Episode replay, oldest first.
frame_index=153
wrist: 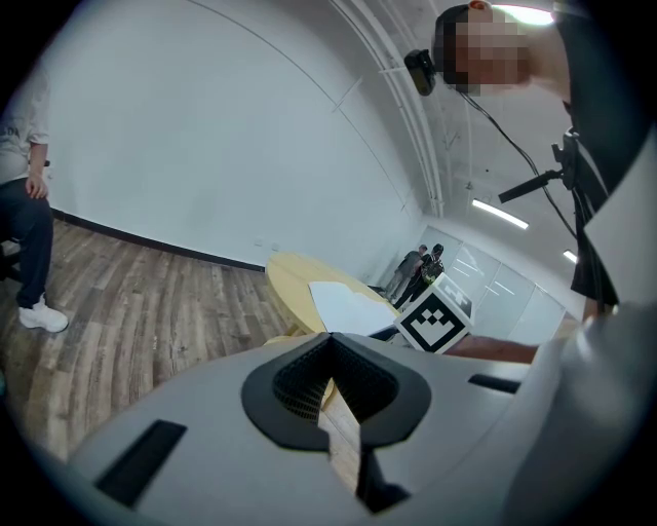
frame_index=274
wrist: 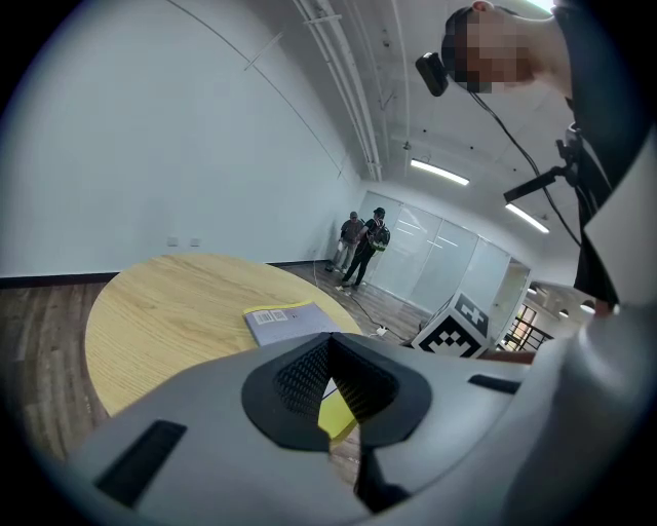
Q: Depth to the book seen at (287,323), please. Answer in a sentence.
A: The book seen at (287,323) sits about 0.29 metres away.
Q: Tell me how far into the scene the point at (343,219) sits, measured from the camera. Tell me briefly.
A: 4.08 metres from the camera.
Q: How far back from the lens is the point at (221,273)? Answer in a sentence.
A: I'd say 0.37 metres.
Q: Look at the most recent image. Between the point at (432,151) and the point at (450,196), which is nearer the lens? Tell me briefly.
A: The point at (432,151).
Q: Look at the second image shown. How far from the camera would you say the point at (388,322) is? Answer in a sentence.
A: Its depth is about 2.37 metres.
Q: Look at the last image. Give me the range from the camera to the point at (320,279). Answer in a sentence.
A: It's about 2.87 metres away.
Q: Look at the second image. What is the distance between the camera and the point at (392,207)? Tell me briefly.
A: Close to 3.86 metres.
